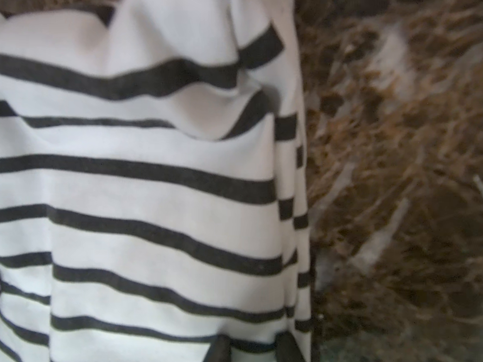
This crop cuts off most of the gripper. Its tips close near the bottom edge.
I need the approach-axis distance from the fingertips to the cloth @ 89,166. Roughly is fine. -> 2 centimetres
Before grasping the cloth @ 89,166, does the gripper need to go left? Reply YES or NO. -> YES
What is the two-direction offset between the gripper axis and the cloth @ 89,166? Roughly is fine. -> 5 centimetres left, 6 centimetres up
